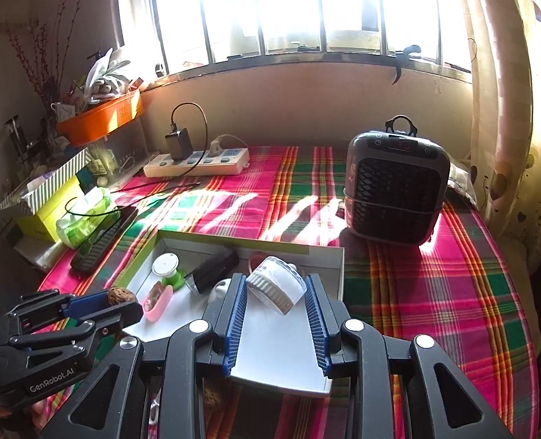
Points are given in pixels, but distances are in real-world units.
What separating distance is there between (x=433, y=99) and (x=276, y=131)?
392 mm

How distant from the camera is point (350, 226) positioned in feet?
0.918

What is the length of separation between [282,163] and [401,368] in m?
0.444

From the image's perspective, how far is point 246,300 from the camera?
110 mm

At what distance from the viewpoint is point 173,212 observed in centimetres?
38.2

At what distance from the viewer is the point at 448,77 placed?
13.91 inches

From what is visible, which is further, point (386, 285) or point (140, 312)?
point (386, 285)

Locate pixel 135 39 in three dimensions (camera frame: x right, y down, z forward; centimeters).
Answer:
(-37.7, -49.9, 43.7)

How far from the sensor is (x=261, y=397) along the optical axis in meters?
0.160

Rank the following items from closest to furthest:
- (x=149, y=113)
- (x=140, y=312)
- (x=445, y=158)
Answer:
(x=140, y=312) < (x=445, y=158) < (x=149, y=113)

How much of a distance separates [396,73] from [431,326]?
0.489 m

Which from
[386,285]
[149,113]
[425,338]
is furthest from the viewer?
[149,113]

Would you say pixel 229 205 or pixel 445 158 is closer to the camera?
pixel 445 158

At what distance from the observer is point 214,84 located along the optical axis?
51.3 cm

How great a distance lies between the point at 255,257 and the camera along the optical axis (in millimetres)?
262

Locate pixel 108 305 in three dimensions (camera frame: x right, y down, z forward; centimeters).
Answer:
(-12.5, 6.6, 14.4)

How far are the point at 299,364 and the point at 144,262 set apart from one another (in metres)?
0.219

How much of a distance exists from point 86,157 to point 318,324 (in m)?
0.608

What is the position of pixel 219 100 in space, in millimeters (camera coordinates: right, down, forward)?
(-130, -300, 536)

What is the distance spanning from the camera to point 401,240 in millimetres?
248

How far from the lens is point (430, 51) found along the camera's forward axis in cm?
34.3

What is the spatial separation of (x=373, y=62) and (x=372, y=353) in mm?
543

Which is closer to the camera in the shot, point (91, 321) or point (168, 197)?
point (91, 321)
